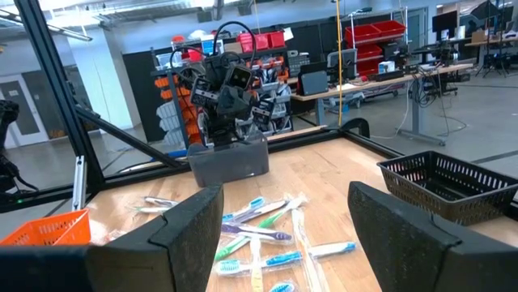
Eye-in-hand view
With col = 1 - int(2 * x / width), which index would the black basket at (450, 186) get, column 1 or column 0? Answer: column 0
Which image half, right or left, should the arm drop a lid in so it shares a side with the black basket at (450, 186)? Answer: right
